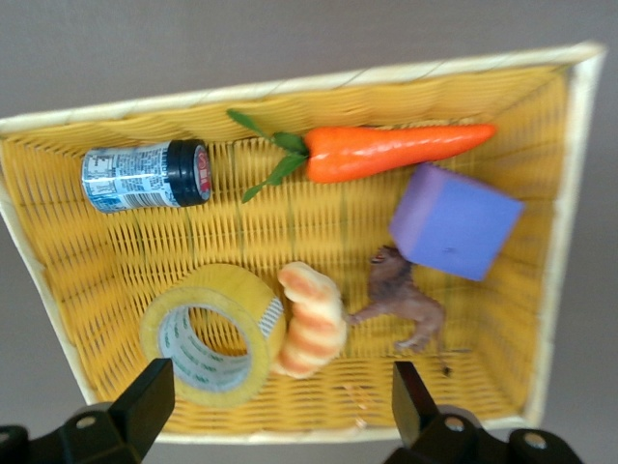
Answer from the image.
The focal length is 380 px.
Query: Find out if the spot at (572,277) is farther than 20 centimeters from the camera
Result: Yes
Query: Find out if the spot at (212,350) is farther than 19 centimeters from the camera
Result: Yes
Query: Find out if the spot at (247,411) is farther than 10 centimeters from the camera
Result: Yes
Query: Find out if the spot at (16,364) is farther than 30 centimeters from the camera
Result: Yes
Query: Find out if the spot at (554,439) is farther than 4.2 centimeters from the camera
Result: Yes
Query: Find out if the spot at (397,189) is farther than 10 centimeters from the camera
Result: Yes
